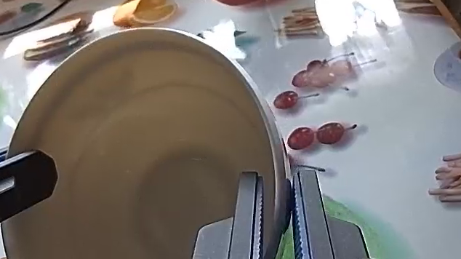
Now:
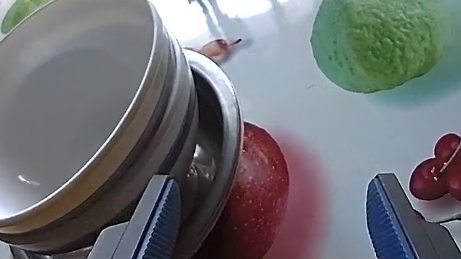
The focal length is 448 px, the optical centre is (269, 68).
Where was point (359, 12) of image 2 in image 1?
hidden
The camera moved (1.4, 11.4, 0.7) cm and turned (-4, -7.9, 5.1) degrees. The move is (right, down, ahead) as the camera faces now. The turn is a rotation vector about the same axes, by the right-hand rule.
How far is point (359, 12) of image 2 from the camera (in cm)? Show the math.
In image 1: hidden, so can't triangulate
Depth by eye ≈ 24.5 cm
